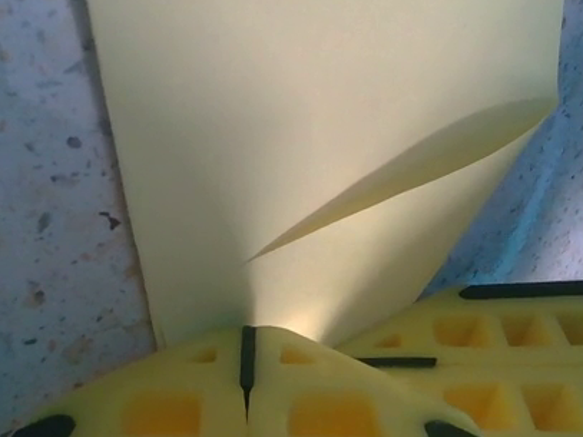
1. How far in front of the end effector tip, along its axis, is the paper at x=327, y=25?
About 1.2 cm.
2. sideways and vertical correction to aim the gripper at the paper at x=327, y=25?
1.1 cm to the right / 5.3 cm up.
